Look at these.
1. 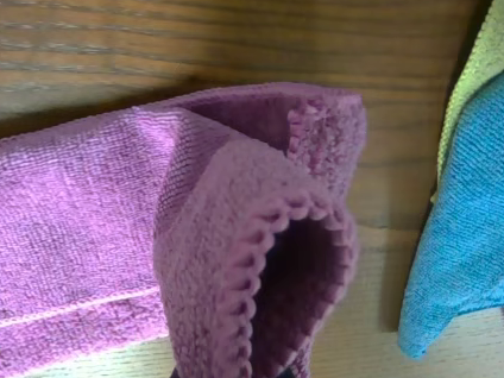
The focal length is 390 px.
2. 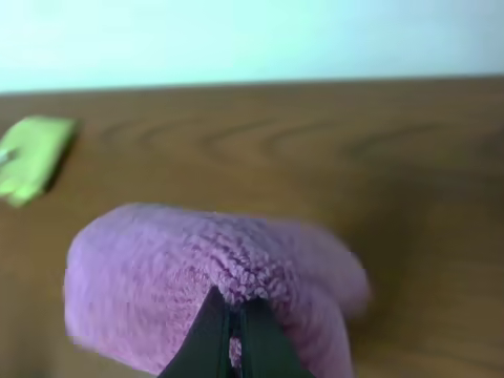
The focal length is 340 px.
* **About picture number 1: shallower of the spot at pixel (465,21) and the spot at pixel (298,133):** spot at pixel (298,133)
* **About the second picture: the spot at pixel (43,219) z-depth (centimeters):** 52.6
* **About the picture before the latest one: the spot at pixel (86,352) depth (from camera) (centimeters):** 16.3
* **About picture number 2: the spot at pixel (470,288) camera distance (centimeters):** 31.6
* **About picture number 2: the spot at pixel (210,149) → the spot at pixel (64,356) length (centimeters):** 32.6
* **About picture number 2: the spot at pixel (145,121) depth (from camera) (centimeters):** 54.7
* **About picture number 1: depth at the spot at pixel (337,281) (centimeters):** 7.4
